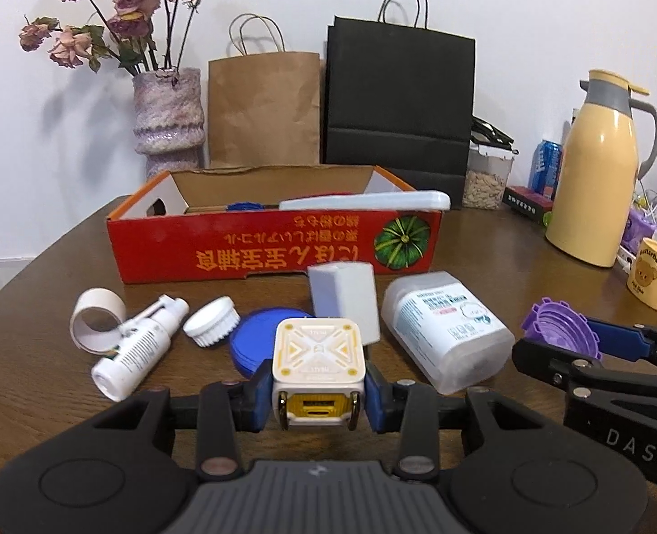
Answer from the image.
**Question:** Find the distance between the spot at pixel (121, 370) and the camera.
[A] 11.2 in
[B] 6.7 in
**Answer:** [B]

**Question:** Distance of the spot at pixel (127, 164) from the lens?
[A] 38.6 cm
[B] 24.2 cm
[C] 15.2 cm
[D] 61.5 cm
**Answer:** [D]

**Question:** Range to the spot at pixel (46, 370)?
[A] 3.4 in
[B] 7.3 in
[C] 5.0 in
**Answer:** [B]

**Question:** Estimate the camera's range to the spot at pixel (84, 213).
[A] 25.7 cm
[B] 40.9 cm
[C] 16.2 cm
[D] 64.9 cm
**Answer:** [D]

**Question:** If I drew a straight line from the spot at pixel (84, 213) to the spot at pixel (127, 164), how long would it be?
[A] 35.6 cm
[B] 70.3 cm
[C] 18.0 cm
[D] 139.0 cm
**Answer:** [C]

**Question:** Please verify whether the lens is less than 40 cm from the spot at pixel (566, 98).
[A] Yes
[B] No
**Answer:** [B]

